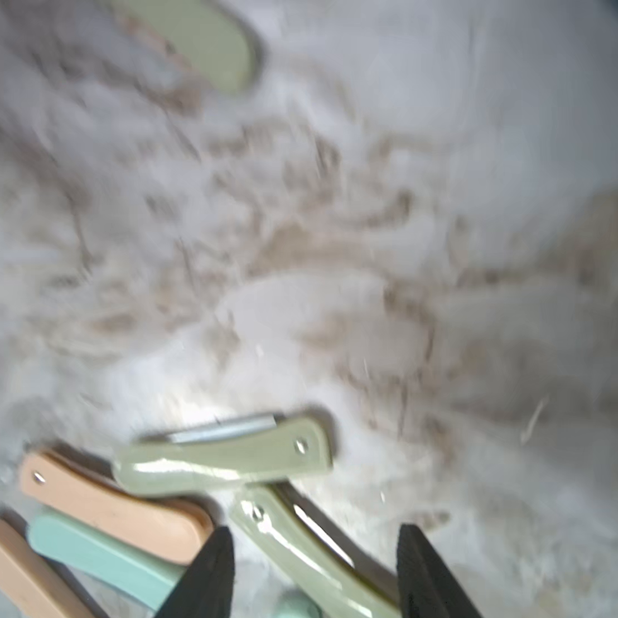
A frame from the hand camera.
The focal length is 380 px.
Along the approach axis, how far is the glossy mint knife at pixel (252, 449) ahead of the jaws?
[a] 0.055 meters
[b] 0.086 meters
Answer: a
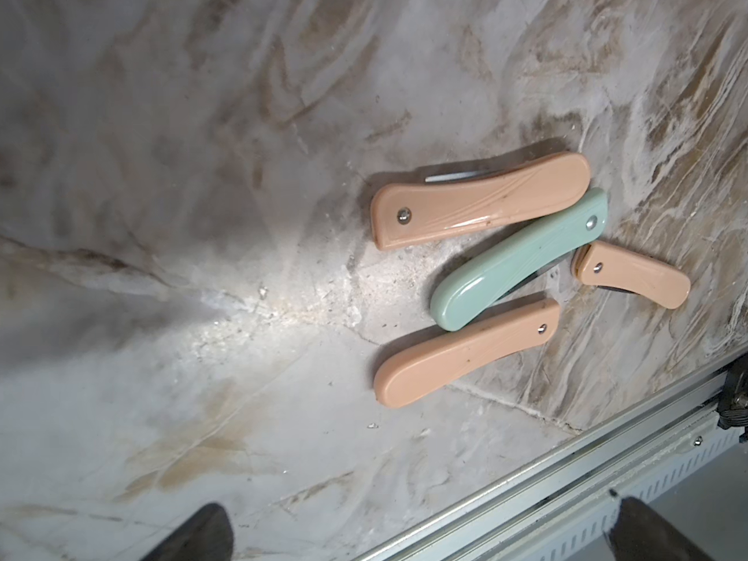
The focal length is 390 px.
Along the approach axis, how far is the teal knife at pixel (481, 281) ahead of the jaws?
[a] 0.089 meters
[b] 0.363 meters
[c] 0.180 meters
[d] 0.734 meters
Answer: a
